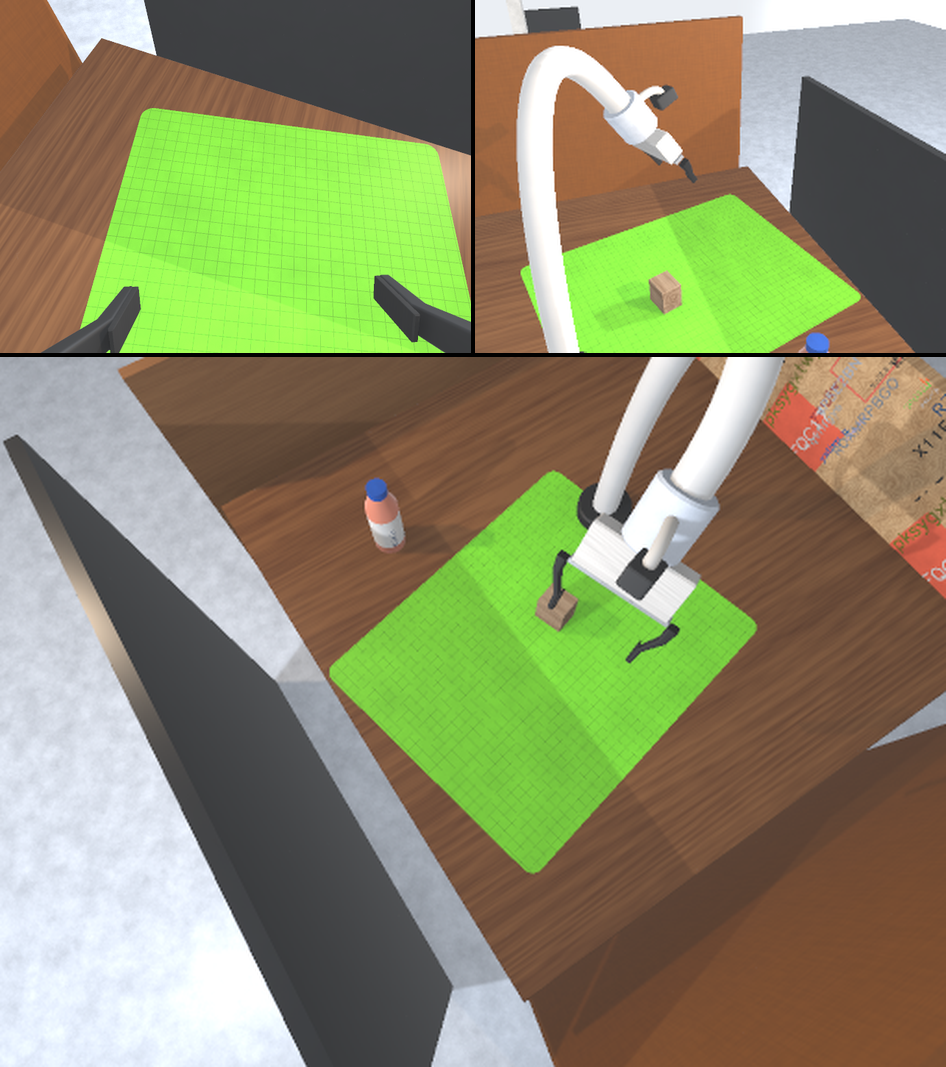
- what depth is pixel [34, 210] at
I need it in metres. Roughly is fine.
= 0.32
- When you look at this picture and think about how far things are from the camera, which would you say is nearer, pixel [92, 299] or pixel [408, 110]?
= pixel [92, 299]
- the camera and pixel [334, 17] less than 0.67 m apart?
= Yes
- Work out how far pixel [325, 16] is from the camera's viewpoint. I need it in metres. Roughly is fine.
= 0.45
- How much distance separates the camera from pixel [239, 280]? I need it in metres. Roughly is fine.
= 0.31
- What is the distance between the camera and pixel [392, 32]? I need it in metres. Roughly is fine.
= 0.44
